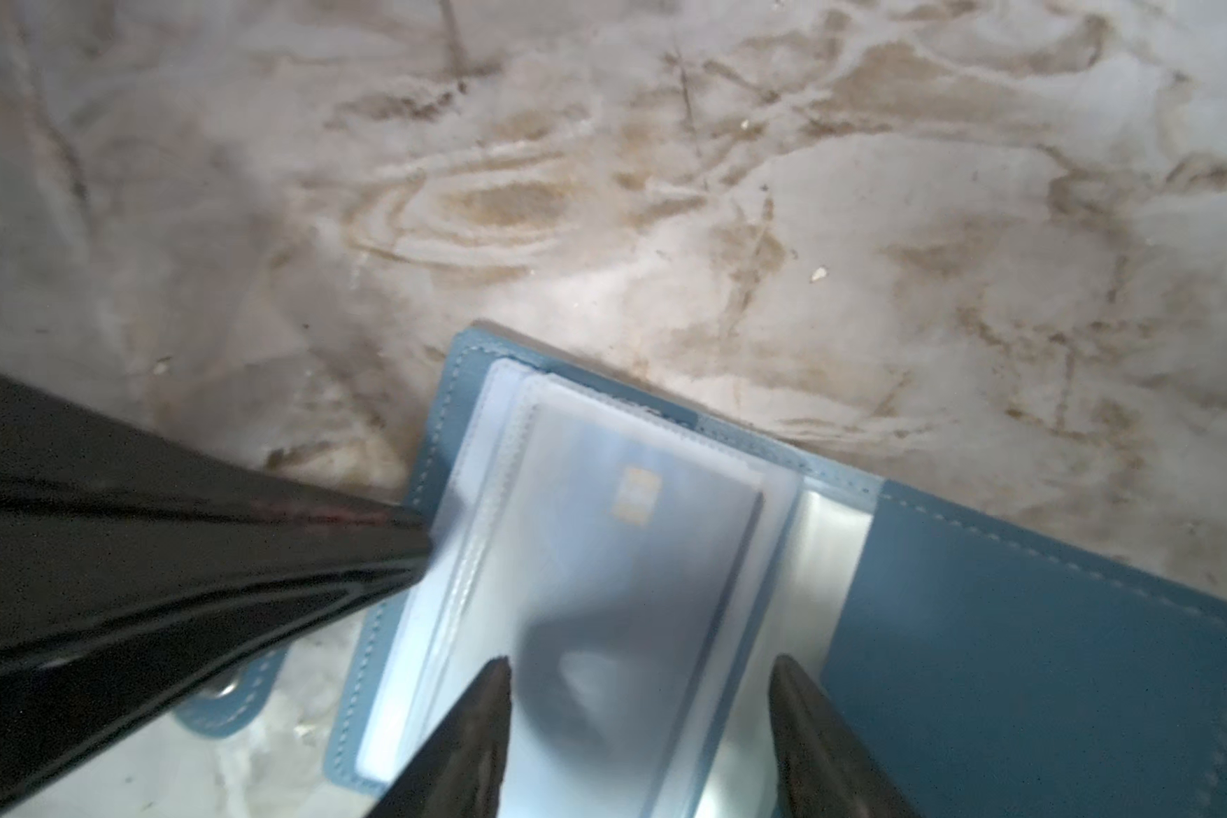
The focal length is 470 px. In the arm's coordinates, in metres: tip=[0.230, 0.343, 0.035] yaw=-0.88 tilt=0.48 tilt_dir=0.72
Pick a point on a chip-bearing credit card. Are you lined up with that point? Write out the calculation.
Chip-bearing credit card: at (634, 551)
Going straight down, the gripper lands at: (645, 660)
Error right in the image ~ -0.002 m
Error up in the image ~ 0.023 m
Image right, in the arm's axes = (cos(yaw), sin(yaw)) = (cos(-0.88), sin(-0.88)) = (0.637, -0.771)
Image up, in the arm's axes = (-sin(yaw), cos(yaw)) = (0.771, 0.637)
Move = error right * image right + error up * image up = -0.002 * (0.637, -0.771) + 0.023 * (0.771, 0.637) = (0.016, 0.016) m
Goal = tip + move = (0.230, 0.343) + (0.016, 0.016) = (0.246, 0.359) m
Length of the move = sqrt(0.016**2 + 0.016**2) = 0.023 m
Lined up (within 0.02 m)? 0.023 >= 0.02, so no
